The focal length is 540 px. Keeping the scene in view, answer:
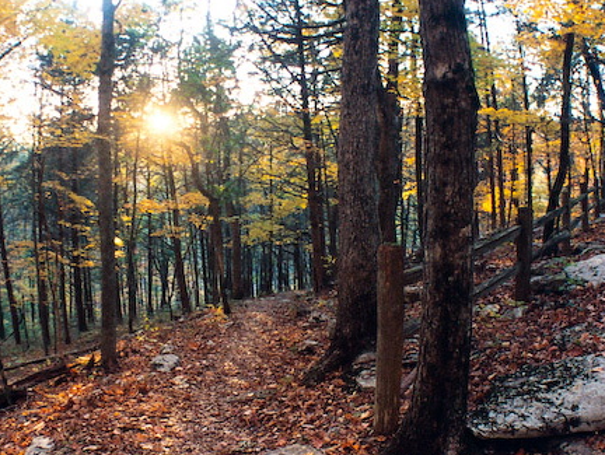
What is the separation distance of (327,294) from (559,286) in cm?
868

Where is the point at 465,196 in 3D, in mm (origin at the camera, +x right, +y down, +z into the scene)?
(1309, -247, 4659)

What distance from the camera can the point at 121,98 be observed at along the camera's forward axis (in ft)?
51.8

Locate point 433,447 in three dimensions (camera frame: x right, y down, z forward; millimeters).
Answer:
(1127, 1938, 4894)

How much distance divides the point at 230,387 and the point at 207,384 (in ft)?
1.65

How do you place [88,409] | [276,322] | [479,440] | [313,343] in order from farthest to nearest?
[276,322] → [313,343] → [88,409] → [479,440]

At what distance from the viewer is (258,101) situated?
791 inches

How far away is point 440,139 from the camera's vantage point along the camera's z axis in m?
4.66

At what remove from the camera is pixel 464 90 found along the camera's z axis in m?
4.64

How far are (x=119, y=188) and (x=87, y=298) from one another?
26.5 feet

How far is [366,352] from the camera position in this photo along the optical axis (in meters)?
7.59

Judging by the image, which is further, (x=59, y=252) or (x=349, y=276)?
(x=59, y=252)

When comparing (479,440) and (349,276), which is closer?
(479,440)

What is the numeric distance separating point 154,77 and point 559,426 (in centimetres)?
1465

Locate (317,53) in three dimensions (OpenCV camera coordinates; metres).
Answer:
(0.33, -4.59, 14.62)

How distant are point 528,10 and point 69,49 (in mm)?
8974

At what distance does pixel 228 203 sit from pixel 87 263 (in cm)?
668

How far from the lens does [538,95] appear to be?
25.9m

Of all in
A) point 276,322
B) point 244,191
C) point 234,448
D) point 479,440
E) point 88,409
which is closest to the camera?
point 479,440

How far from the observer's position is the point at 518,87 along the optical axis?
83.5 feet

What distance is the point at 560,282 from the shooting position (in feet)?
28.1

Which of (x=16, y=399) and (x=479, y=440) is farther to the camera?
(x=16, y=399)

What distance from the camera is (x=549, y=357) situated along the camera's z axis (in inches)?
239
